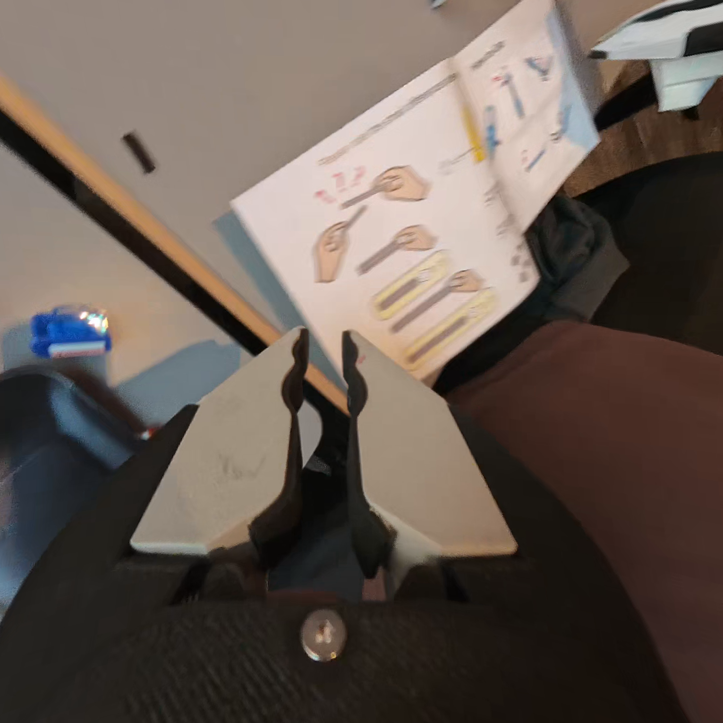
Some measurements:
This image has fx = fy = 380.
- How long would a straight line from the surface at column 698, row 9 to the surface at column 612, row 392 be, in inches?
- 10.2 in
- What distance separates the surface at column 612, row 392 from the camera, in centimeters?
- 30.3 cm
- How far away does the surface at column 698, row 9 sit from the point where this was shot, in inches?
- 10.9 in
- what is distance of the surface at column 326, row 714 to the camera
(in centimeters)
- 4.2 cm
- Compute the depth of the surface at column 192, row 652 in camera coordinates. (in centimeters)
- 4.5 cm
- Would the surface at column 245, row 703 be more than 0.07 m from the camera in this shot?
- no
